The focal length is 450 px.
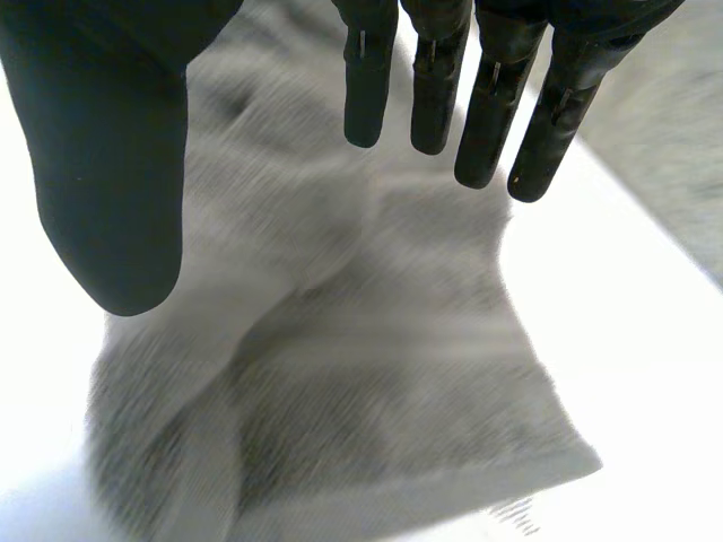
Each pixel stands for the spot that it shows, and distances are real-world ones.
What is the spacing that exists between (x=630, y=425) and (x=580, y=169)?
12.90 inches

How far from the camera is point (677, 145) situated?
0.570 meters

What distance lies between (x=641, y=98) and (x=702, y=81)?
6.5cm

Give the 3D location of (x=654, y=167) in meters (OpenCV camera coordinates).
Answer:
(0.400, -0.134, 0.593)

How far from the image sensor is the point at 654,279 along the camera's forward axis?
49.3 cm

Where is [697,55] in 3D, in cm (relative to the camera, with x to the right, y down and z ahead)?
(41.5, -25.9, 53.9)

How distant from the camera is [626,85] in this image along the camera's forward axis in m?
0.598

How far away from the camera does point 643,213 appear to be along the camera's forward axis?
57.2 cm

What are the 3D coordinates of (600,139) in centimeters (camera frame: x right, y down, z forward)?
(35.0, -18.4, 63.6)

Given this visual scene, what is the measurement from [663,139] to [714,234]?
0.138 metres

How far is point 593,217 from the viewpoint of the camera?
0.509 meters

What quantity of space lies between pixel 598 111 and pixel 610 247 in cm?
25.3

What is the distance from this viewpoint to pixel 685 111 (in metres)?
0.558

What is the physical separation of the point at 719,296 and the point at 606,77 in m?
0.324

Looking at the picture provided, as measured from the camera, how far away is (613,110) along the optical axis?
2.019ft

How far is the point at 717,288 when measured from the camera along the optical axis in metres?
0.548

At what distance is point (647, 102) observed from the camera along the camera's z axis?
585 mm
